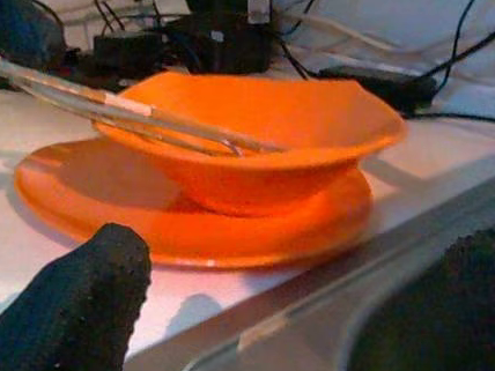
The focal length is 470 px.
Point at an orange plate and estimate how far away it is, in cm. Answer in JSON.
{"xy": [83, 185], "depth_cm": 30.6}
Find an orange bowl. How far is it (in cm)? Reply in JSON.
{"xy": [340, 121], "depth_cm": 33.6}
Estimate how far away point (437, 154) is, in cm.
41.1
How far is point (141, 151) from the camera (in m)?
0.229
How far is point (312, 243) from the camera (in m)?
0.250
